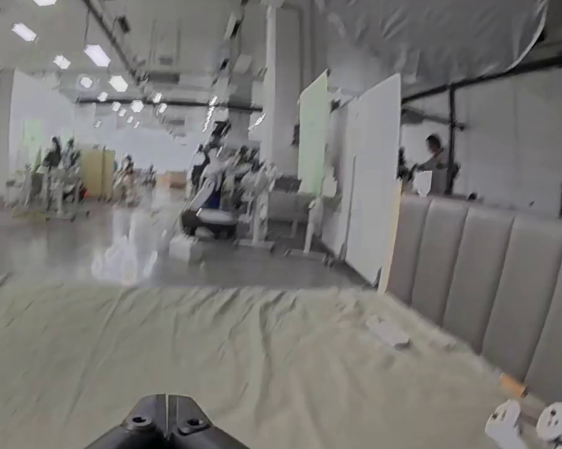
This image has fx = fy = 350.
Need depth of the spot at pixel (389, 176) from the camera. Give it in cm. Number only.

281.0

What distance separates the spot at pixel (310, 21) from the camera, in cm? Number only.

594.2

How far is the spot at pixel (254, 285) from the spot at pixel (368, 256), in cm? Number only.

108.7

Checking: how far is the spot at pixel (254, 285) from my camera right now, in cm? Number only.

274.7

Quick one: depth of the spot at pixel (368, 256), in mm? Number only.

3138

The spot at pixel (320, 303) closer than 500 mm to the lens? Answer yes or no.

No

